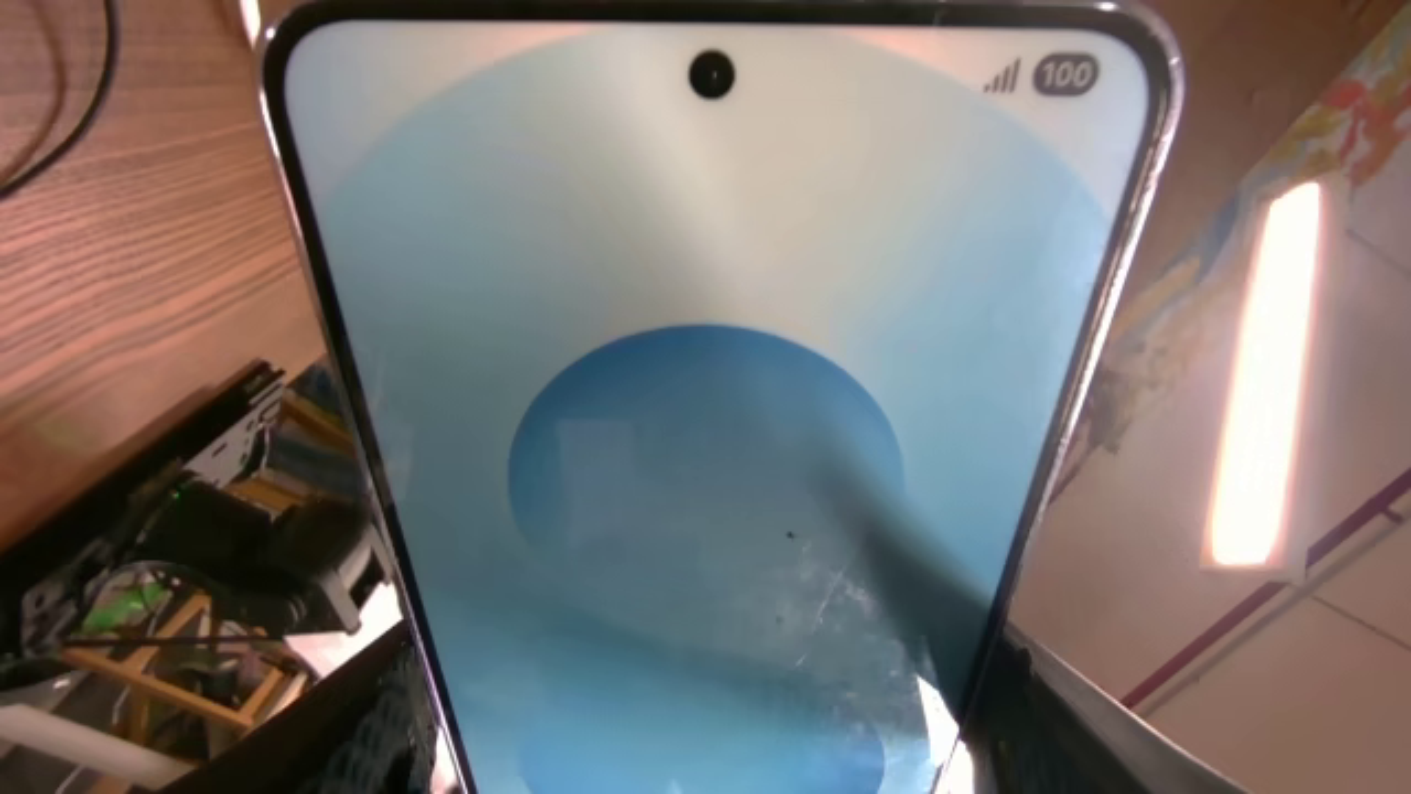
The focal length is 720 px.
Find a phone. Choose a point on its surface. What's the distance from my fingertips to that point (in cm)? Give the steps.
Where the fingertips would meet: pixel (699, 652), depth ≈ 9.5 cm
Phone: pixel (717, 239), depth ≈ 6.1 cm
Forward = object depth − fingertip depth = 6.1 − 9.5 = -3.4 cm
Right of the fingertips ≈ 0.2 cm
Down from the fingertips ≈ -4.7 cm
Distance = √(forward² + right² + down²) = √((-3.4)² + 0.2² + (-4.7)²) = 5.8 cm
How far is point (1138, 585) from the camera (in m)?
2.25
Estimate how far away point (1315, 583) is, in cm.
207.4
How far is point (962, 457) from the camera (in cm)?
7.1
